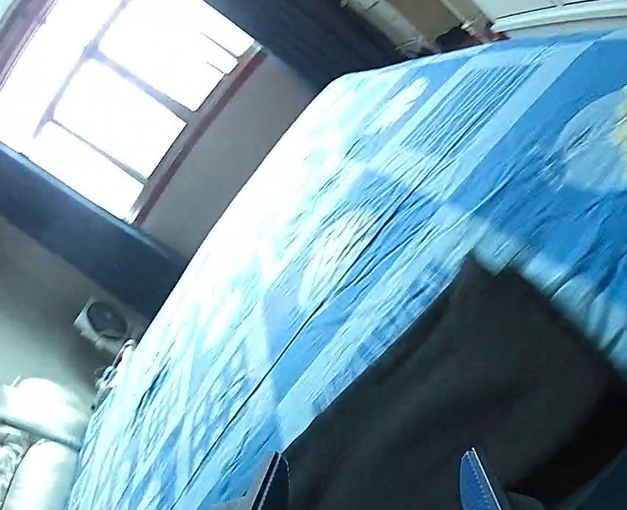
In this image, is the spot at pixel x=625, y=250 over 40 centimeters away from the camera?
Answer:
no
